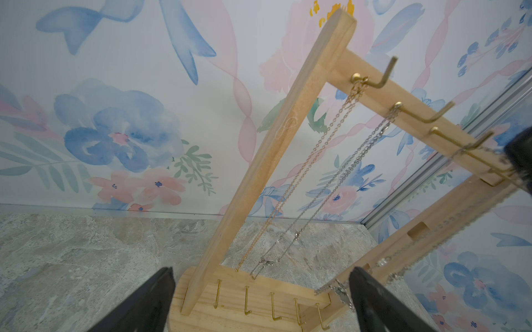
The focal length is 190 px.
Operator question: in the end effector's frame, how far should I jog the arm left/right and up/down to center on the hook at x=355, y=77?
Right 6.2 cm; up 8.3 cm
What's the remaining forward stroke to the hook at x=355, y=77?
7.3 cm
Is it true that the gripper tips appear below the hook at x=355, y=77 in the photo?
Yes
